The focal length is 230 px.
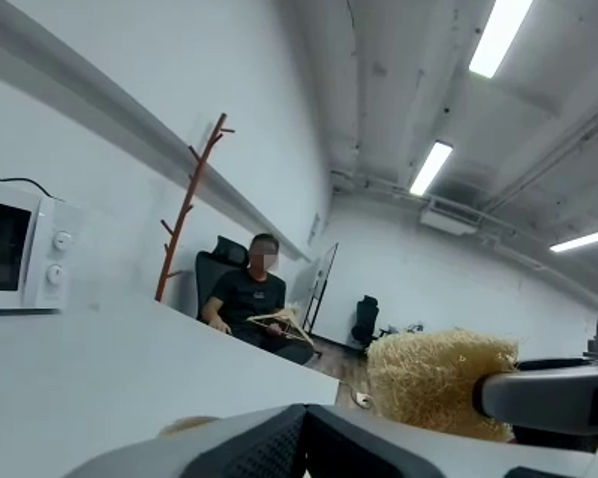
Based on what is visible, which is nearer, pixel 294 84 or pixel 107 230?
pixel 107 230

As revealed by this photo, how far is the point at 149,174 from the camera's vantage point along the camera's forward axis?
1.06 meters

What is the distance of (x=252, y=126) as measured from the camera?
5.276 feet

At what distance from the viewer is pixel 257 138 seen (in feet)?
5.60

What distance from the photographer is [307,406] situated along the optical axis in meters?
0.09

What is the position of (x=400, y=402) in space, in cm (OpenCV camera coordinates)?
(5.5, 8.4, 9.3)

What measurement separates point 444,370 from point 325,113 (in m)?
3.26

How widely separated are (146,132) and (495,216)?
203.90 inches

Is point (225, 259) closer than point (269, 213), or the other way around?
point (225, 259)

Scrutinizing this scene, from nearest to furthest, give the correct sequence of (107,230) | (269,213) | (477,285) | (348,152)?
(107,230)
(269,213)
(348,152)
(477,285)

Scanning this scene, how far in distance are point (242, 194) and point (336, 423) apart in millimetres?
1744

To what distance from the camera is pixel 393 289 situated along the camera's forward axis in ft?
13.73

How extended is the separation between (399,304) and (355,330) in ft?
3.39

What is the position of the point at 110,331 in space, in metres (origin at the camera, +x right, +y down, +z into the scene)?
(-0.439, 0.189, 0.402)

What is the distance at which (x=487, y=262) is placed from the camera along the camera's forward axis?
3963mm

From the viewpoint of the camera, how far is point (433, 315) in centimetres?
390.1

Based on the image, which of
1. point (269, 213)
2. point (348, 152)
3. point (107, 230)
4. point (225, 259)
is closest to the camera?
point (107, 230)

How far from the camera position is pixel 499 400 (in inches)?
2.60

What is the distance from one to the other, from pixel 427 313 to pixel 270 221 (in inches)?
143.95

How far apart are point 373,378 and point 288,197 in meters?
2.56

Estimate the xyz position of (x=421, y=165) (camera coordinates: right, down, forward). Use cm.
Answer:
(154.3, -99.5, 273.0)

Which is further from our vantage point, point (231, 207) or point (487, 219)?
point (487, 219)

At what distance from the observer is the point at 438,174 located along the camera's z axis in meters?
3.45
